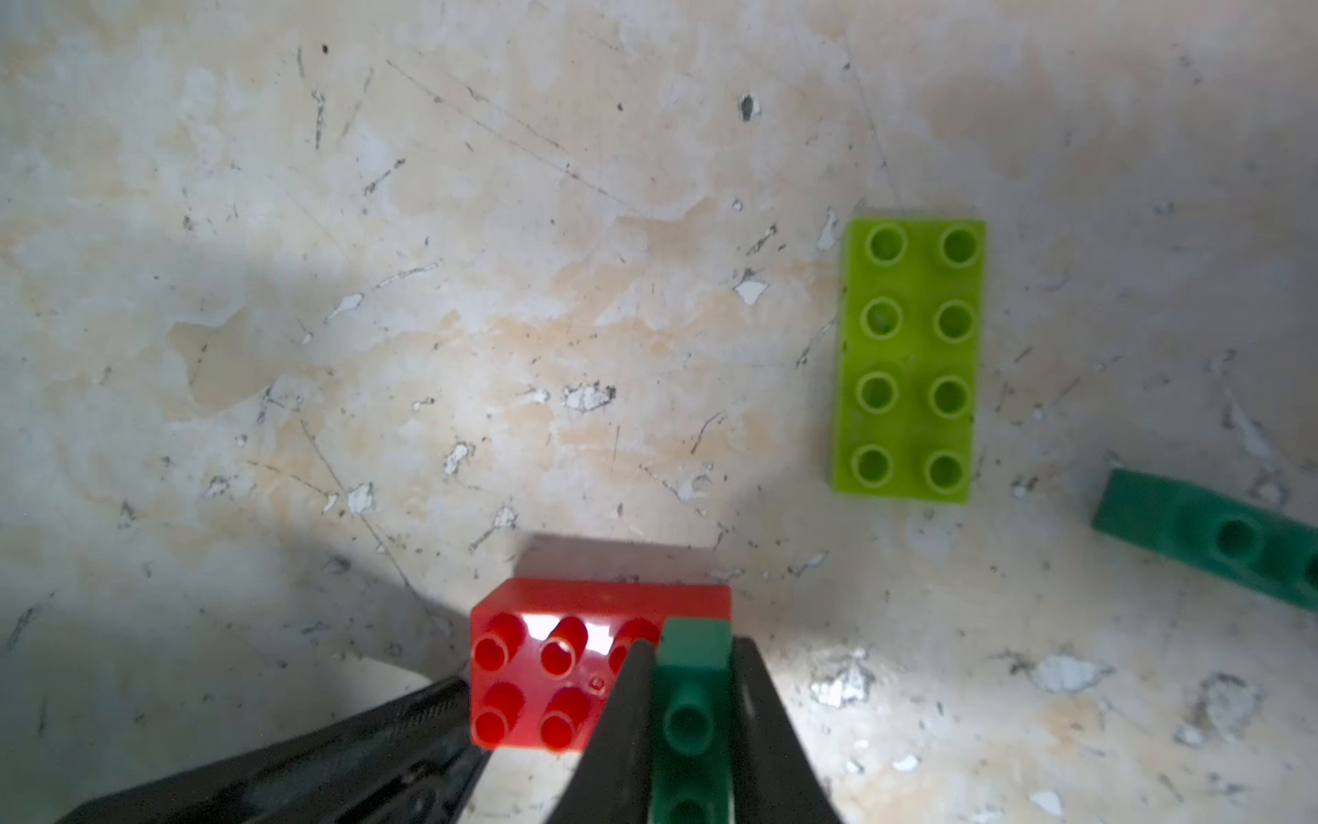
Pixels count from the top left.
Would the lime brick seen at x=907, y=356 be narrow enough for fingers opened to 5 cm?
yes
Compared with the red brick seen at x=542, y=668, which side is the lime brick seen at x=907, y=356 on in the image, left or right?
right
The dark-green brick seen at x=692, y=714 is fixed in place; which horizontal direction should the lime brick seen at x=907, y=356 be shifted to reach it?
left
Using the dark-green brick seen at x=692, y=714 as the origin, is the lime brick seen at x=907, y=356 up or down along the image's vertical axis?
up
